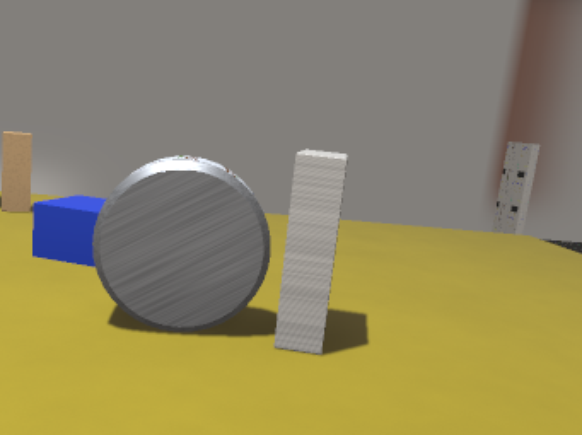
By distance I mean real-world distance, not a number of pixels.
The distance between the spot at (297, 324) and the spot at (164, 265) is 7.0 cm.
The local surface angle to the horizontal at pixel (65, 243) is 90 deg.
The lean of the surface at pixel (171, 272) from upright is 0 deg.
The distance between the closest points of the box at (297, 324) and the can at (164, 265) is 0.8 cm.
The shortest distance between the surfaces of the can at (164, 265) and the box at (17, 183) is 28.3 cm.
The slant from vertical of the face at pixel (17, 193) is 0 deg.
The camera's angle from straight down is 81 deg.
